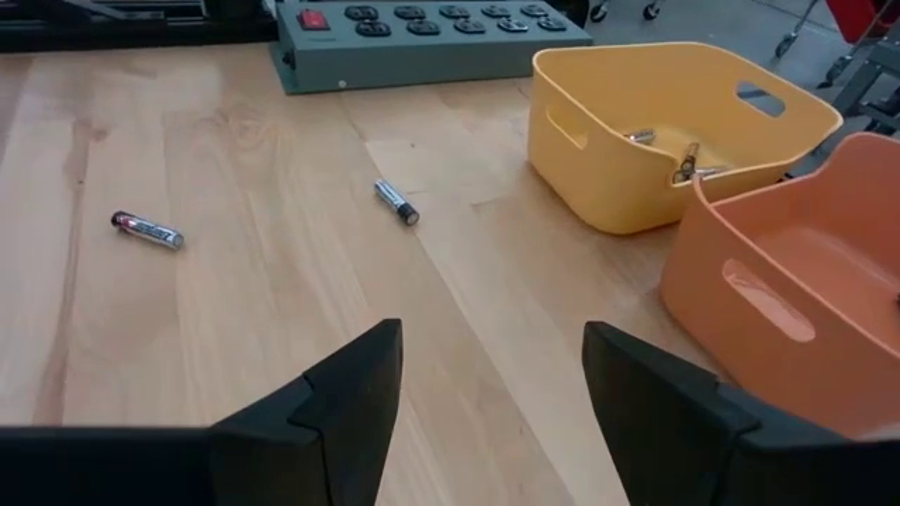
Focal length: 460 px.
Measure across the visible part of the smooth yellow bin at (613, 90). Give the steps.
Real size ≈ 21.5 cm
Opposite edges: (530, 144), (836, 128)
Size in pixels = √((836 - 530)² + (144 - 128)²) = 306 px
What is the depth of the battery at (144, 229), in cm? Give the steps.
Real size ≈ 4.4 cm
Opposite edges: (111, 216), (181, 243)
Size in pixels = √((181 - 111)² + (243 - 216)²) = 75 px
Depth = focal length · real size / size in pixels = 460 · 4.4 / 75 = 27.0 cm
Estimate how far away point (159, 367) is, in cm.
20.9
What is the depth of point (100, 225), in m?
0.265
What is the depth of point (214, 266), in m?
0.255
